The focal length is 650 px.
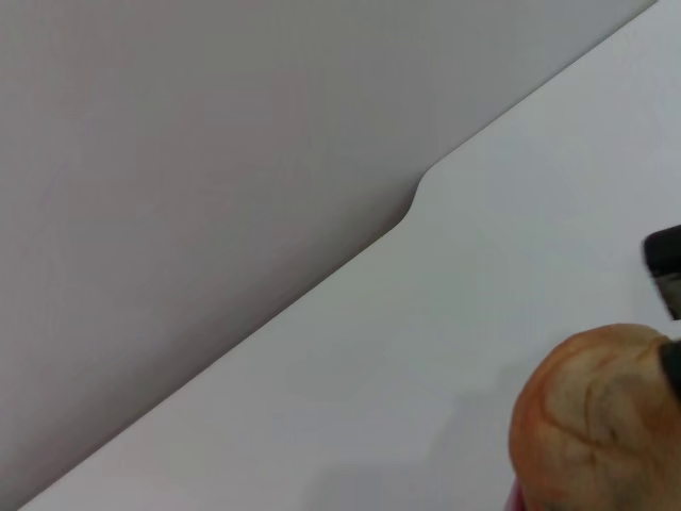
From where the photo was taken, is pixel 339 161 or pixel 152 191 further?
pixel 339 161

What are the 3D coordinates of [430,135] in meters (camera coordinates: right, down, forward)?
(0.071, -0.090, 0.475)

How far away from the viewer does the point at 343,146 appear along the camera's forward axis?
16.46 inches

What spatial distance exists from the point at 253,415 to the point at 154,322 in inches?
3.22

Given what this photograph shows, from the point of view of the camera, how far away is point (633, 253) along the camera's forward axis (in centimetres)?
40.8

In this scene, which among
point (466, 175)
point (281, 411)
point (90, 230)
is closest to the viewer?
point (90, 230)

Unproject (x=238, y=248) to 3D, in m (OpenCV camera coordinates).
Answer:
(-0.059, -0.006, 0.406)

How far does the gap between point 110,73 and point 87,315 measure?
0.445 feet

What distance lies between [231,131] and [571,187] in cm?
24.5

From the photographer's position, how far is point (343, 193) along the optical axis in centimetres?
44.4

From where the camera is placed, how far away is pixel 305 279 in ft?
1.54

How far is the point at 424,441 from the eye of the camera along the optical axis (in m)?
0.35

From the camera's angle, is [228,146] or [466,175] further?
[466,175]

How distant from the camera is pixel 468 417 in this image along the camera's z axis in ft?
1.18

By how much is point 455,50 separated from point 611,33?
207 millimetres

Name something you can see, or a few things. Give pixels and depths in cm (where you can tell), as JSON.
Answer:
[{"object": "bread", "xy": [590, 419]}, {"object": "grey wall", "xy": [213, 161], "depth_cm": 35.5}]

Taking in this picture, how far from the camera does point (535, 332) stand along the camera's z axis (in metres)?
0.39

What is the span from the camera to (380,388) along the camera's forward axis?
0.38m
